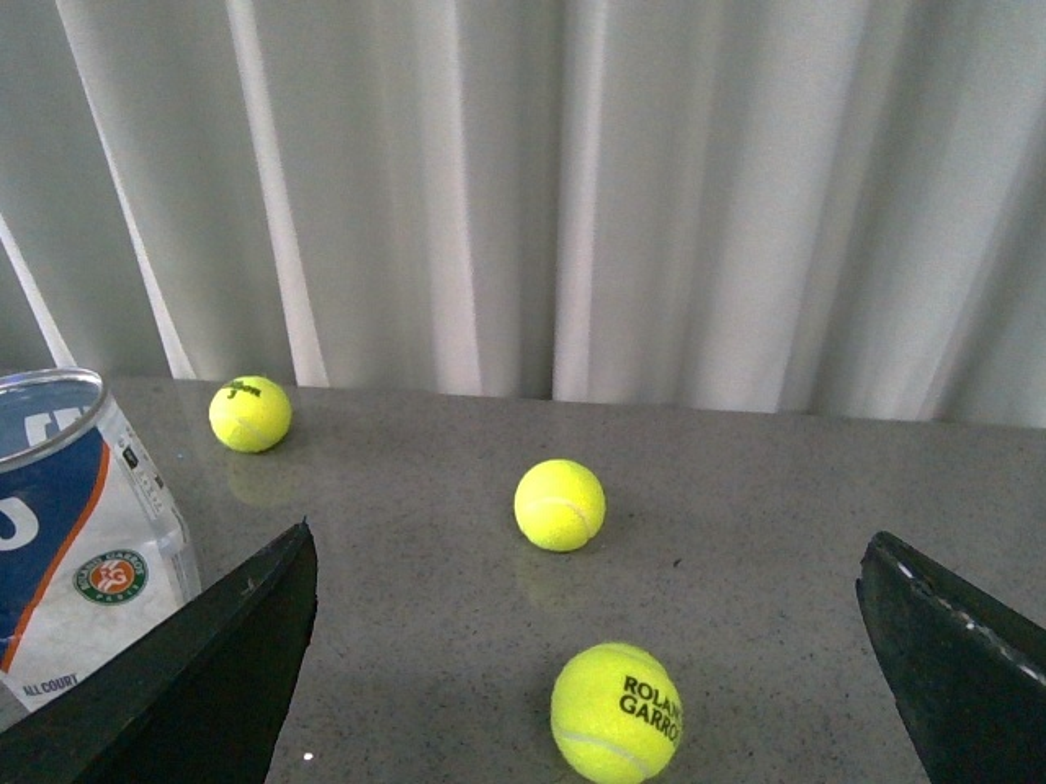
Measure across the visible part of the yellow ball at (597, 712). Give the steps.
Physical span: about 6.7 cm
Endpoints: (551, 712), (682, 712)
Apparent span = 682 - 551 = 131 px
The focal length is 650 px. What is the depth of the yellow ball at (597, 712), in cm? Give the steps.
Distance from the camera = focal length * physical span / apparent span = 650 * 6.7 / 131 = 33.2 cm
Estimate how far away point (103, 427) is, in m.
0.255
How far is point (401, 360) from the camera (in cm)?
72.6
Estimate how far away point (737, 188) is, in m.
0.579
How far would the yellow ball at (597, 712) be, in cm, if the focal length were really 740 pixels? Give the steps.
Distance from the camera = focal length * physical span / apparent span = 740 * 6.7 / 131 = 37.8 cm
